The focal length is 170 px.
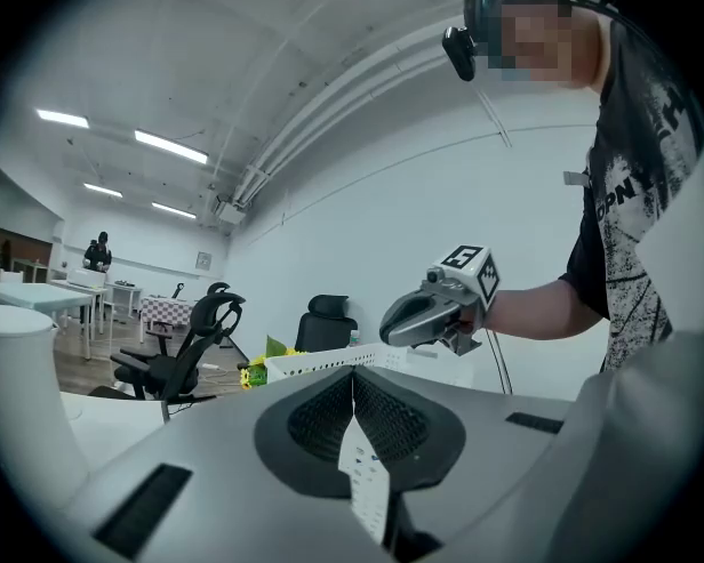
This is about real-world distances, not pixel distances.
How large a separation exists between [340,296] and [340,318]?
0.497 feet

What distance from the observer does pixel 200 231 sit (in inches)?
177.90

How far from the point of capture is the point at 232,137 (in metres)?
2.100

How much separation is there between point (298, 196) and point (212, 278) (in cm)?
500.2

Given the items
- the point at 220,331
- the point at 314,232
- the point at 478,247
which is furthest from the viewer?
the point at 314,232

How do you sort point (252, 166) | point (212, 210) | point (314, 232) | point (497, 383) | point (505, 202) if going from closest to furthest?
1. point (497, 383)
2. point (505, 202)
3. point (314, 232)
4. point (252, 166)
5. point (212, 210)

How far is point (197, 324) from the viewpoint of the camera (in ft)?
1.313

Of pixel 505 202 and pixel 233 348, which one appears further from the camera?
pixel 233 348

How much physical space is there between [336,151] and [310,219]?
919 mm

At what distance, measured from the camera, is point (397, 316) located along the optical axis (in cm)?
23.3

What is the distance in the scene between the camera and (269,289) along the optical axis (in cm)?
221.6

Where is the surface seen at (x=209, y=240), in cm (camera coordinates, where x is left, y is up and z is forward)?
(479.7, 139.2, 478.9)

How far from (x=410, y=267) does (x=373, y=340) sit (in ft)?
1.670

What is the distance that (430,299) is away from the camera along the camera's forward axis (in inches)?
9.22

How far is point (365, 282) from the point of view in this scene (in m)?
1.183

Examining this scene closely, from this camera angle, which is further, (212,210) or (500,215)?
(212,210)

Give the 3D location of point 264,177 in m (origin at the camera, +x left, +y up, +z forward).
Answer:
(1.270, 1.516, 2.136)

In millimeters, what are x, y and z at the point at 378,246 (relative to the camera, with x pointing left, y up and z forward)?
(-184, 243, 1161)

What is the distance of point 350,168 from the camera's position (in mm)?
1536

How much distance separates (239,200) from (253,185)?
783mm

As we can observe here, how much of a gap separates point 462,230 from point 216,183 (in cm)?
458.7

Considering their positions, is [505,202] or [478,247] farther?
[505,202]

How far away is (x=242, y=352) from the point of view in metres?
2.672
